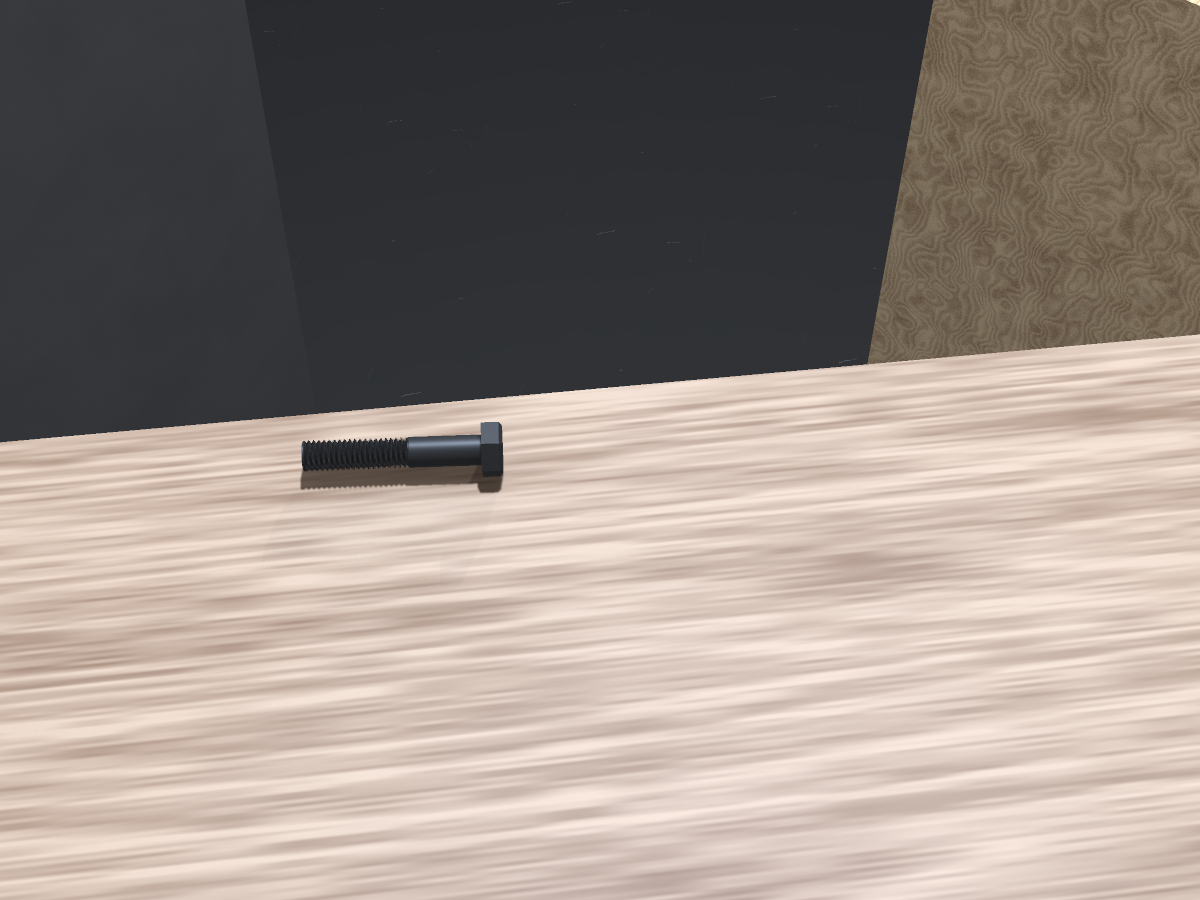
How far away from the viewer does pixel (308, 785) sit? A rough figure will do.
The camera's distance to pixel (308, 785) comes out to 0.23 metres.
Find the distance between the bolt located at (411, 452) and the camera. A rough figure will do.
The camera's distance to the bolt located at (411, 452) comes out to 0.26 metres.
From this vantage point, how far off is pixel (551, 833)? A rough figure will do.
Pixel (551, 833) is at a depth of 0.22 metres.
